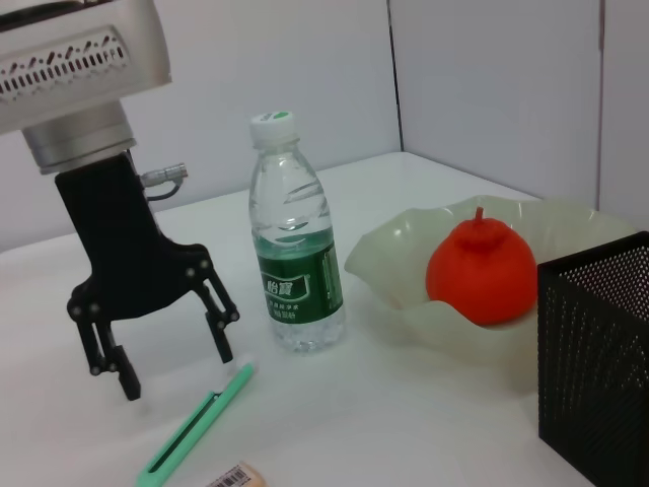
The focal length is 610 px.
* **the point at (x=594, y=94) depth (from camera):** 58 centimeters
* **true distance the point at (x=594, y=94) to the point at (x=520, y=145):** 13 centimeters
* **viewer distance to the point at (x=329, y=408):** 41 centimeters
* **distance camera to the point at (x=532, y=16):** 63 centimeters
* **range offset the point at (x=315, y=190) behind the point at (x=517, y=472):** 10 centimeters
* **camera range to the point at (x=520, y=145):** 70 centimeters
